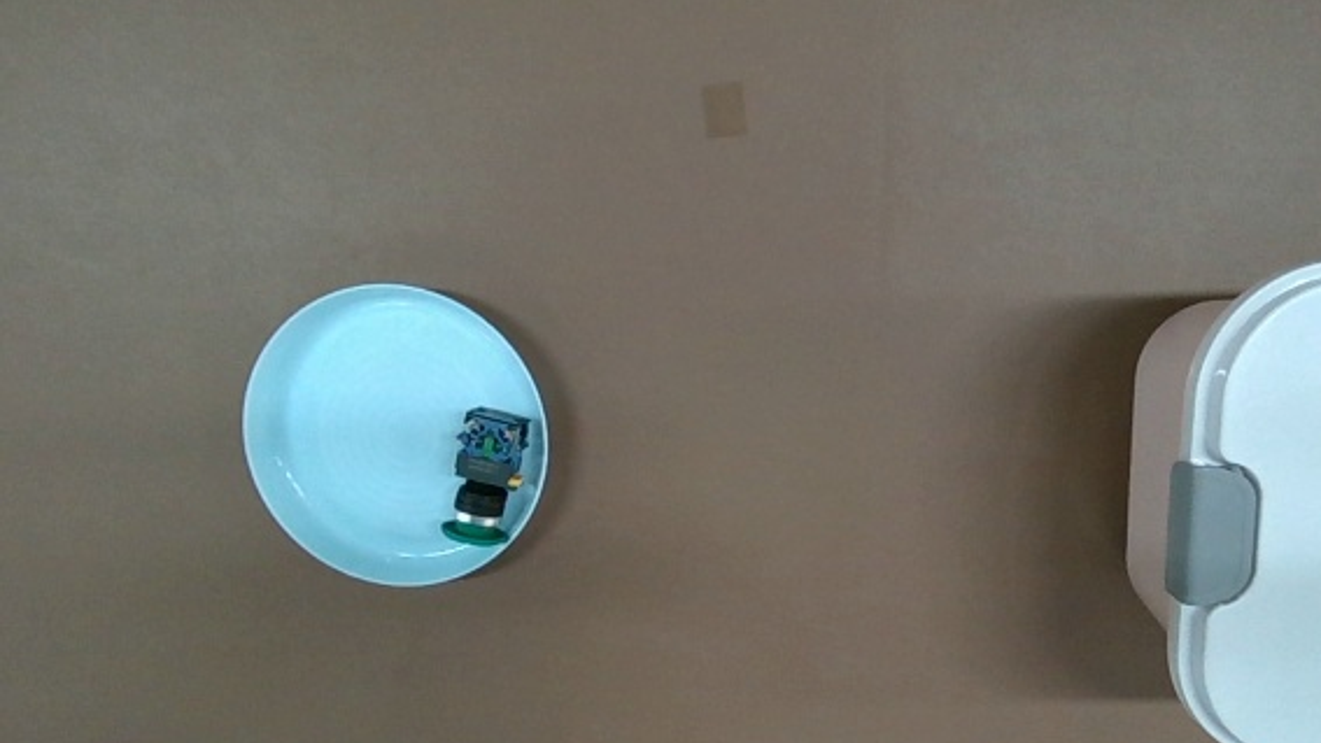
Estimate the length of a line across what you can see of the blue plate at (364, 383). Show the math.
Actual size ≈ 18.6 cm
Edges: (394, 285), (394, 585)
Size in pixels = 585 - 285 = 300 px
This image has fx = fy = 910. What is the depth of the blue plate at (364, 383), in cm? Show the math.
Distance = focal length * actual size / size in pixels = 910 * 18.6 / 300 = 56.4 cm
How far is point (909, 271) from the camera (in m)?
0.536
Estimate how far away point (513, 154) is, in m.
0.529
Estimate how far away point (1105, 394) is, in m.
0.546
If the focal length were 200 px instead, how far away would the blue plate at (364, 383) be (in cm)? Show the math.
Distance = focal length * actual size / size in pixels = 200 * 18.6 / 300 = 12.4 cm
